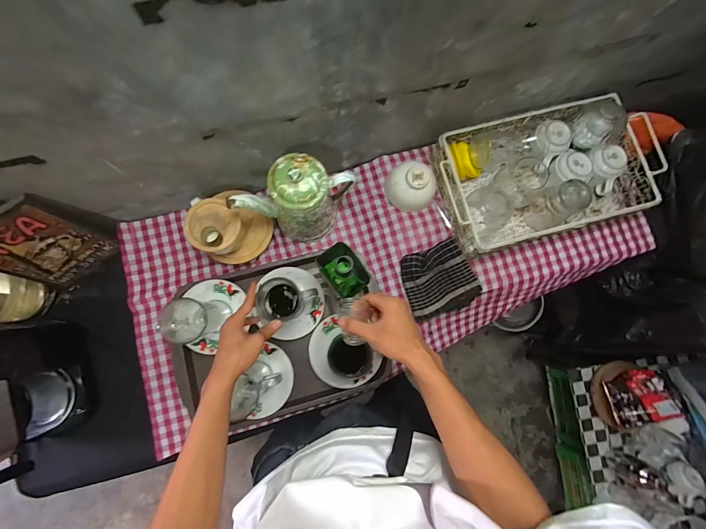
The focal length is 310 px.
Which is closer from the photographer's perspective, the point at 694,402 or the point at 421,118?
the point at 421,118

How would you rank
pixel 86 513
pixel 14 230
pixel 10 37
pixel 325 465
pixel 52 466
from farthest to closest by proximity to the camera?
pixel 86 513, pixel 52 466, pixel 14 230, pixel 325 465, pixel 10 37

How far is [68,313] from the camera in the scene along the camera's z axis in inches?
24.34

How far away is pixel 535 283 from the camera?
26.62 inches

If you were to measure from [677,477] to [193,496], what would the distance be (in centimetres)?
128.4

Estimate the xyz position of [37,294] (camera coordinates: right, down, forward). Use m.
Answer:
(-0.615, 0.058, 0.601)

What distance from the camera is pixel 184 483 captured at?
33.5 centimetres

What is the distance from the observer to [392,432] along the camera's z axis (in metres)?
0.456

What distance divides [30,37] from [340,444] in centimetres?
54.8

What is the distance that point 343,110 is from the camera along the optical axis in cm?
50.0

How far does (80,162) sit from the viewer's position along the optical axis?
0.450 m

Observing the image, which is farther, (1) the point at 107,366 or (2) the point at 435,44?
(1) the point at 107,366

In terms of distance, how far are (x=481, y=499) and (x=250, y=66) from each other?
569 mm

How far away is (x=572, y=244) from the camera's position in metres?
0.670

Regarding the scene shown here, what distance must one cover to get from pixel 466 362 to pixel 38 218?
1409 millimetres

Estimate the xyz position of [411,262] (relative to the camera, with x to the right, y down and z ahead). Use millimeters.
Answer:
(121, -5, 635)

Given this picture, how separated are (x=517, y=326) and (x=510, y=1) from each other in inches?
41.72

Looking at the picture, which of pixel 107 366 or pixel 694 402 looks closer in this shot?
pixel 107 366

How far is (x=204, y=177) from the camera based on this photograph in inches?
22.59

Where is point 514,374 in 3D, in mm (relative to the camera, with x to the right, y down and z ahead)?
(725, 492, 1379)

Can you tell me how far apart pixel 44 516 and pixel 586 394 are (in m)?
1.913

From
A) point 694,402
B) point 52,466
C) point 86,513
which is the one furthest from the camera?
point 86,513

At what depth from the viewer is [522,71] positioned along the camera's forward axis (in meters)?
0.525
